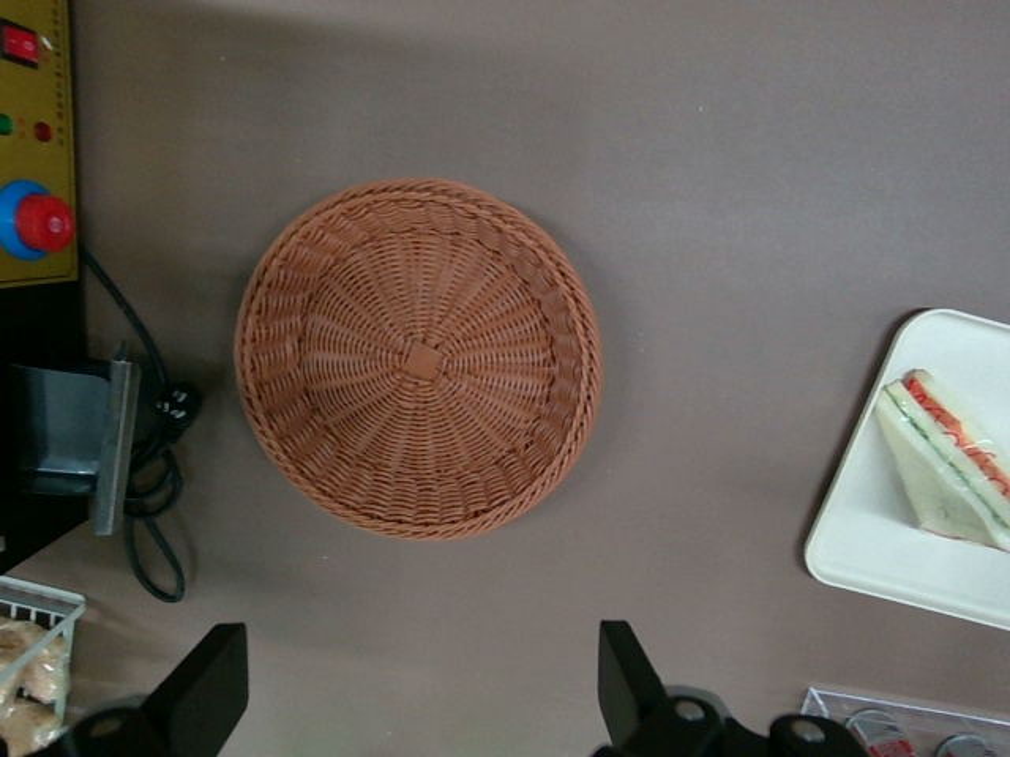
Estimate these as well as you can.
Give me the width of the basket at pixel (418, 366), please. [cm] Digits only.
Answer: 28.8
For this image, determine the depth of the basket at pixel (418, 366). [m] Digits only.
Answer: 0.517
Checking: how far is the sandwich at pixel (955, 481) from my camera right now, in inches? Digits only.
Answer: 19.4
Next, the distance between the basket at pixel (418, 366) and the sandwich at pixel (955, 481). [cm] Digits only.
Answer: 44.8
